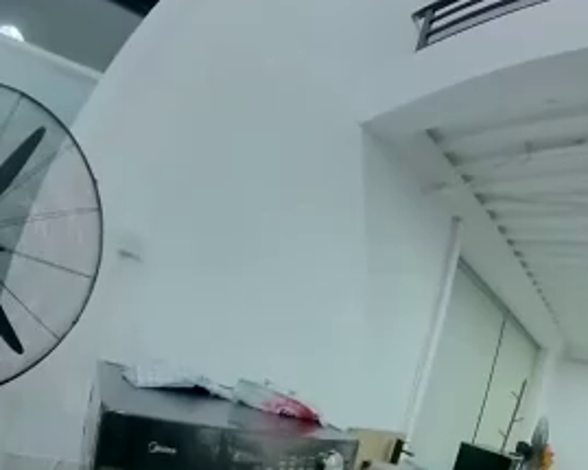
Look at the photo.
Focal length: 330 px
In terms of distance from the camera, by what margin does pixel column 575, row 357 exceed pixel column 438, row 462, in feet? 5.5 feet behind.
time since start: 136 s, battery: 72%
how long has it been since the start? it's been 136 s since the start.
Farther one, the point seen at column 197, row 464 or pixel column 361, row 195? Pixel column 361, row 195 is the more distant one.
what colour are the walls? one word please white
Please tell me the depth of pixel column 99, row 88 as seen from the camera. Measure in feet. Around 3.7 feet.
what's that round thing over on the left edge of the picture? it's a fan with dark blades inside a wire cage.
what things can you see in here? i can see a fan, a dark appliance with some plastic packaging on top, a coat stand, a railing and white walls.
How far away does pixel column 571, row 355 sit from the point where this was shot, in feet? It's about 13.2 feet away.
